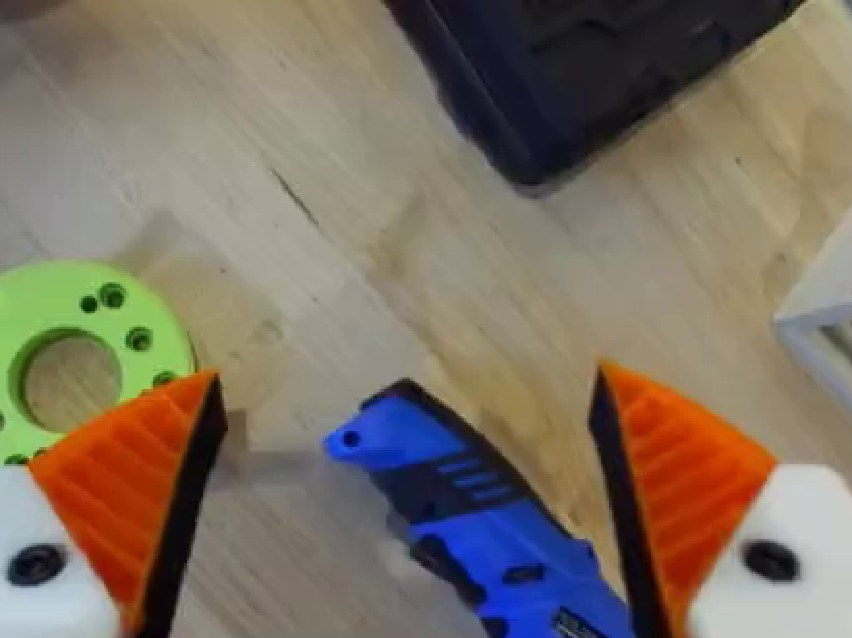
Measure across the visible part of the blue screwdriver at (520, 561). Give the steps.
Physical span ≈ 4.6 cm
Endpoints: (473, 609), (558, 524)
Span in the image = √((558 − 473)² + (609 − 524)²) = 120 px
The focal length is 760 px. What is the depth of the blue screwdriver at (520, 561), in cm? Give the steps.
Distance from the camera = focal length × physical span ÷ span in the image = 760 × 4.6 ÷ 120 = 29.1 cm
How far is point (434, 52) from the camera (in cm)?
32.8
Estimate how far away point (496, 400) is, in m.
0.334
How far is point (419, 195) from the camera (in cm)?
33.6
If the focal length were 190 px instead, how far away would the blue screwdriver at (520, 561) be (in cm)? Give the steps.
Distance from the camera = focal length × physical span ÷ span in the image = 190 × 4.6 ÷ 120 = 7.3 cm
